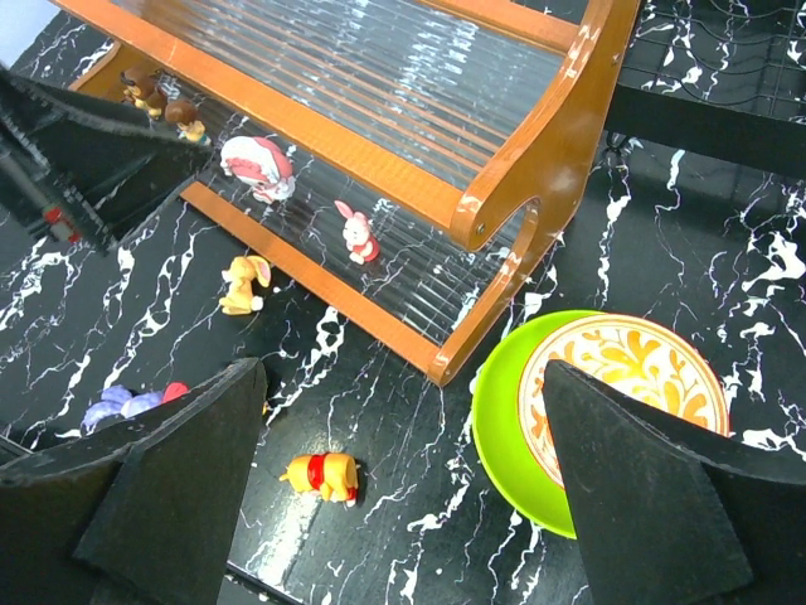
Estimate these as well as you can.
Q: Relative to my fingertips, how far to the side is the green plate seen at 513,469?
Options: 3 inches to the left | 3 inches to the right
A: 3 inches to the right
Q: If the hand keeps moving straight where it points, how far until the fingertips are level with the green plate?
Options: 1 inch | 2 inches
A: 2 inches
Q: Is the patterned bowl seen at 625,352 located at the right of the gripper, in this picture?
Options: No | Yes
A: Yes
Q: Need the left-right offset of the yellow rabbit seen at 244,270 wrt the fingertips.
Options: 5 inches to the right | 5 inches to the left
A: 5 inches to the left
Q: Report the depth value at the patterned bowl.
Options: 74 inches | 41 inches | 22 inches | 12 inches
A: 12 inches
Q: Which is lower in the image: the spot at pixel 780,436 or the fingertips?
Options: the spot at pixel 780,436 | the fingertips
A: the spot at pixel 780,436
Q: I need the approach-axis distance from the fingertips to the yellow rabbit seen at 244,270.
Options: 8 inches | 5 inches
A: 8 inches
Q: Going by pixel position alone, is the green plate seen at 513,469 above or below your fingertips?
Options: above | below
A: below
